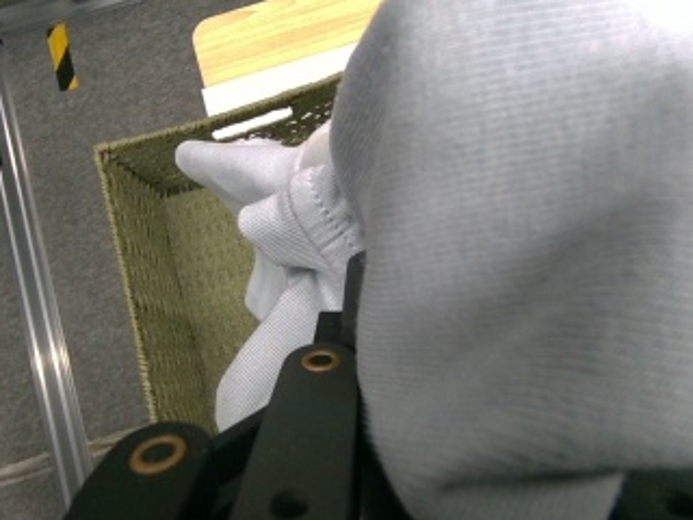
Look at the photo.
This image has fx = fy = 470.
Answer this for the image: the cloth at 557,250 closer to the camera than the basket at 163,261? True or false?
true
Figure out whether the point at 570,269 or the point at 57,172 is nearer the camera.
the point at 570,269
depth from camera for the point at 453,367
Use inches. Roughly is fine. Write numbers in words.
three inches
